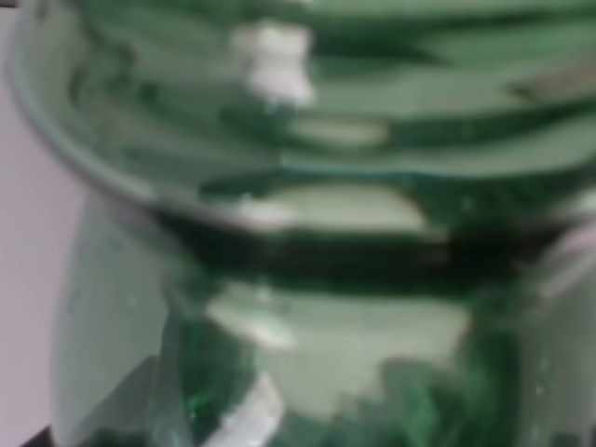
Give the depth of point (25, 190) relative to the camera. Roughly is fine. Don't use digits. Twenty-seven centimetres.
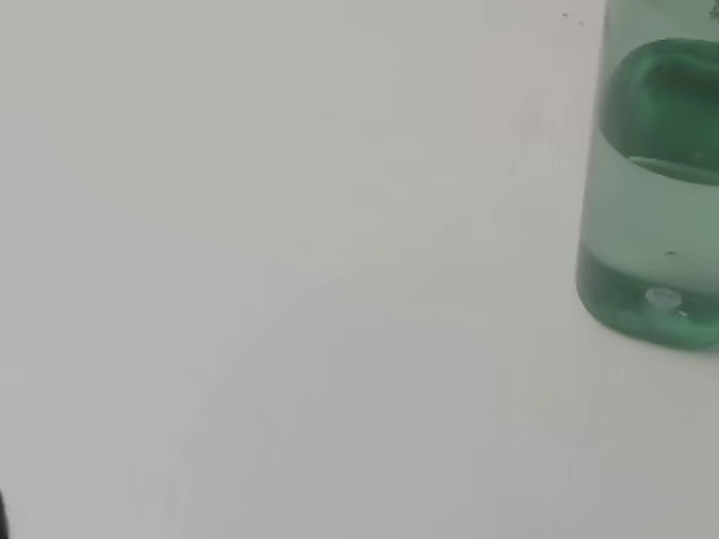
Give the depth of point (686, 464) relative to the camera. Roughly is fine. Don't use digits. Forty-one centimetres.
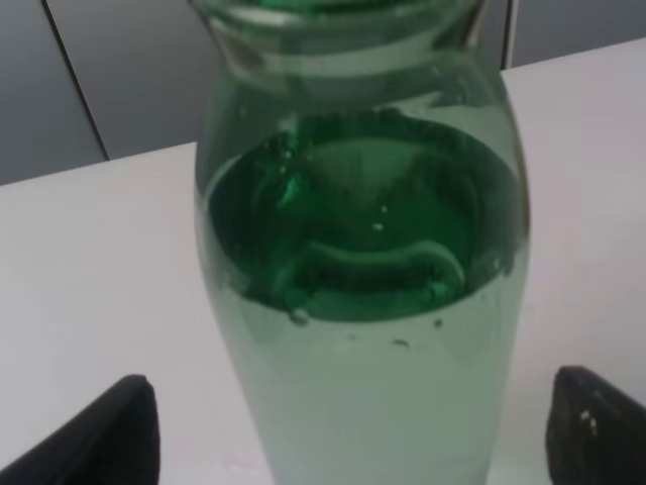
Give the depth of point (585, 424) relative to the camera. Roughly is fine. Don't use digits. Ten centimetres.
